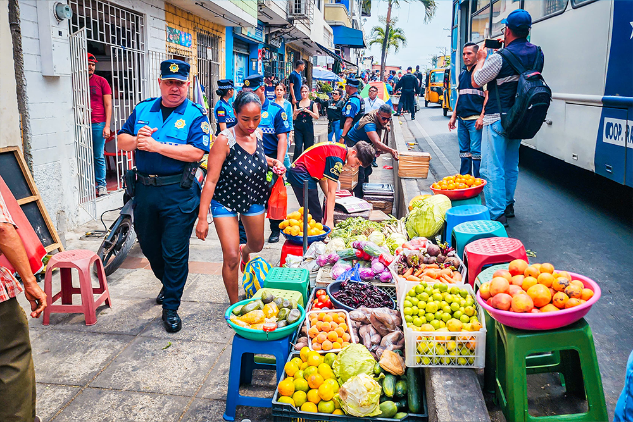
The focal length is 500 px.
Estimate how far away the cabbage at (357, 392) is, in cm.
287.5
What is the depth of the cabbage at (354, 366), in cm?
318.2
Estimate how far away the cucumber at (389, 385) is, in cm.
312.7
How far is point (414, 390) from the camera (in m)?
3.117
